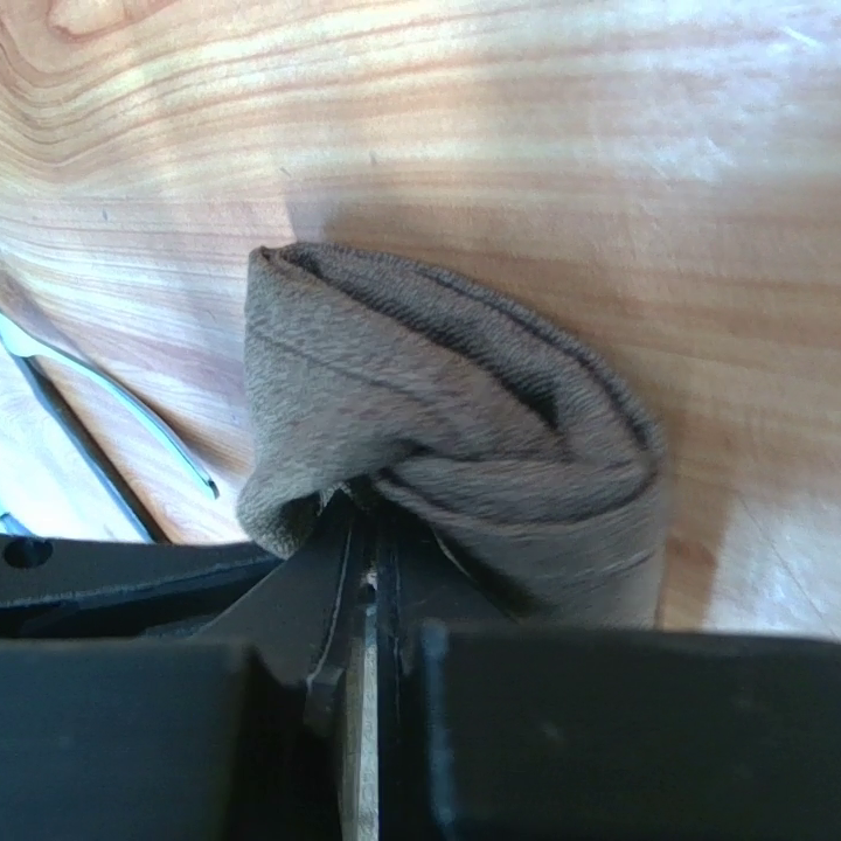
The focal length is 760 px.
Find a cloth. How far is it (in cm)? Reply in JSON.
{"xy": [433, 401], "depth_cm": 11.2}
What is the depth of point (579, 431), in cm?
10.8
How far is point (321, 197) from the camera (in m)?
0.133
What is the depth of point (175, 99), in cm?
14.8
